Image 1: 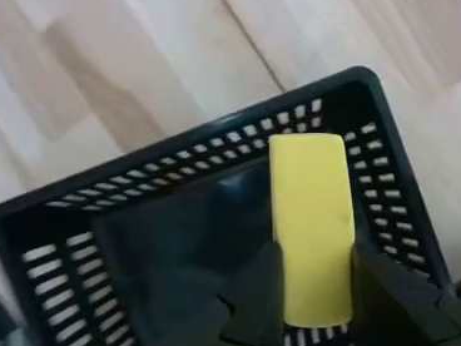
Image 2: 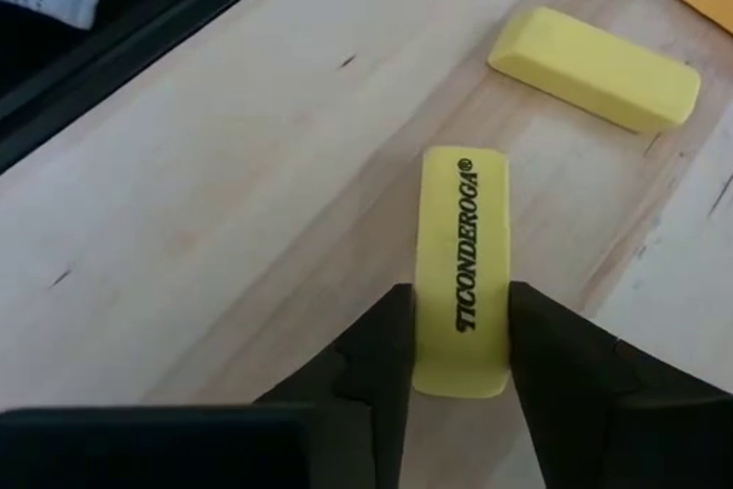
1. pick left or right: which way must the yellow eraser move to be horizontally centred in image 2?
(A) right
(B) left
(B) left
